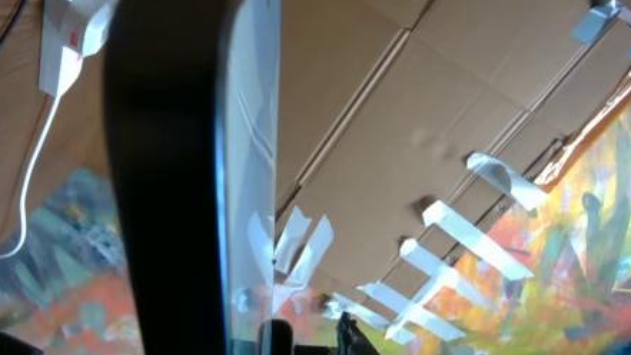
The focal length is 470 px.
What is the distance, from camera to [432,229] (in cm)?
111.7

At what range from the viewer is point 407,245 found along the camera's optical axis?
1.13m

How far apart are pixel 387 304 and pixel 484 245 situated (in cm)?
27.8

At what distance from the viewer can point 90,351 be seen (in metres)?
1.24

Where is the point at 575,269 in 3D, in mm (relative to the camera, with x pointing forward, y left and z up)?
(1162, -609, -219)

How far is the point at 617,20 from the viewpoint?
3.049ft

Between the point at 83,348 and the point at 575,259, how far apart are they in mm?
1299

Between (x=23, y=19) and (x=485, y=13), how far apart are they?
2.605 feet

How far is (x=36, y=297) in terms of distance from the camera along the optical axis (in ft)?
3.81

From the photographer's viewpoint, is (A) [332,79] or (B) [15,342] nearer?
(B) [15,342]

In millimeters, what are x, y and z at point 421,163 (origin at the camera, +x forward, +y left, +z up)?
(1041, -225, 29)

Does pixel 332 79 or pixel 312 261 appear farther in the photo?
pixel 312 261

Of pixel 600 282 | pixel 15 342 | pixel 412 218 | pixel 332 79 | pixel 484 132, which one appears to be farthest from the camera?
pixel 600 282

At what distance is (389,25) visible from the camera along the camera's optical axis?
91.0cm

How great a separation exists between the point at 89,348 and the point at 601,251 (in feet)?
4.39

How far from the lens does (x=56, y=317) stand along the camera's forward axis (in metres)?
1.19

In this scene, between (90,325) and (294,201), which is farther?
(90,325)

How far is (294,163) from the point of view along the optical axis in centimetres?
102.2

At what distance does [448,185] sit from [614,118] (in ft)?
1.12

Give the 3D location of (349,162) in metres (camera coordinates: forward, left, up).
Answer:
(1.029, -0.071, 0.032)

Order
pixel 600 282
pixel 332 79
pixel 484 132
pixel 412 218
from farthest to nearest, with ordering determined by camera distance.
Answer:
pixel 600 282 → pixel 412 218 → pixel 484 132 → pixel 332 79

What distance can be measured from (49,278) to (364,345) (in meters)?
1.29

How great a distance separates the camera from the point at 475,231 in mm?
1122
